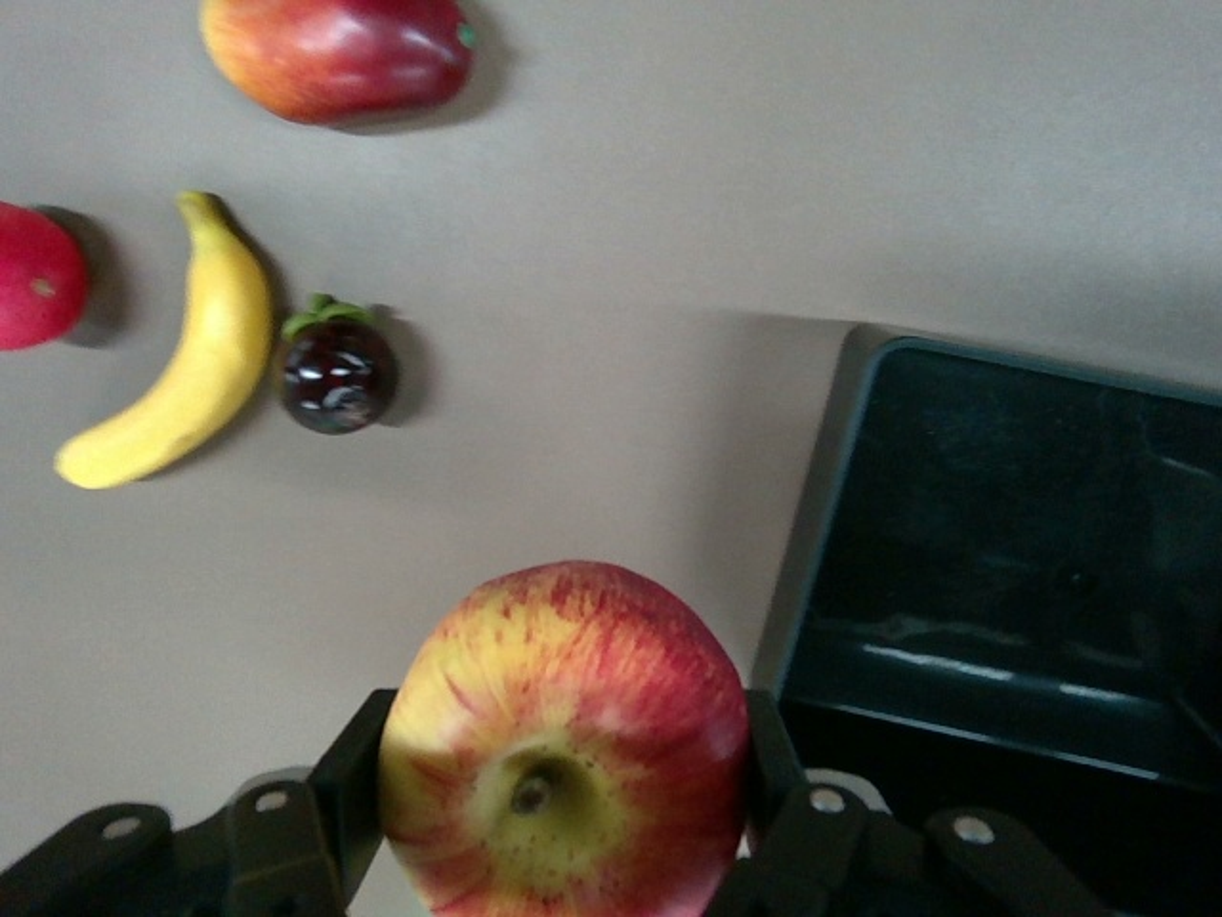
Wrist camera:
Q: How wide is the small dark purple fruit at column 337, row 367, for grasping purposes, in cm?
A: 5.8 centimetres.
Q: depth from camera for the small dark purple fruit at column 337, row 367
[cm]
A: 35.9 centimetres.
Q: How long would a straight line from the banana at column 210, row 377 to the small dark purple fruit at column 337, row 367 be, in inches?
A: 3.2 inches.
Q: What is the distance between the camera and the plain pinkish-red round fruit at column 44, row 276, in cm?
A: 37.1 centimetres.
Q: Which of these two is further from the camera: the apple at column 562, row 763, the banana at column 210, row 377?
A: The banana.
